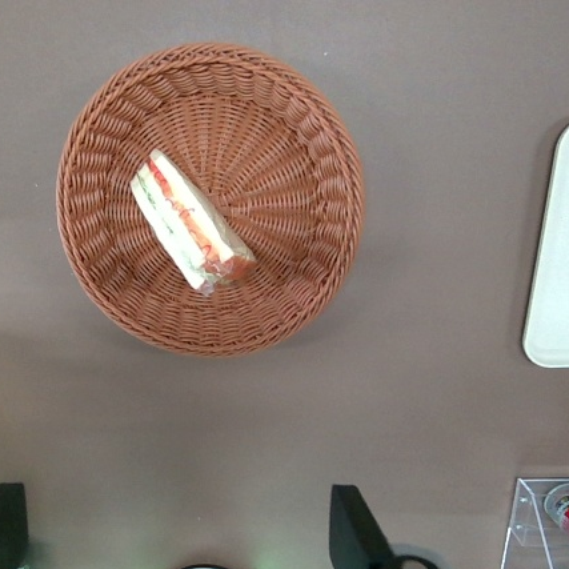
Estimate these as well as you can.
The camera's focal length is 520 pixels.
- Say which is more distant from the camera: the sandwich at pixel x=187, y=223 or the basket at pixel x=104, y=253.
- the basket
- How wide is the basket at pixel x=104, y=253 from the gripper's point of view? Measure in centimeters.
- approx. 28.9 cm
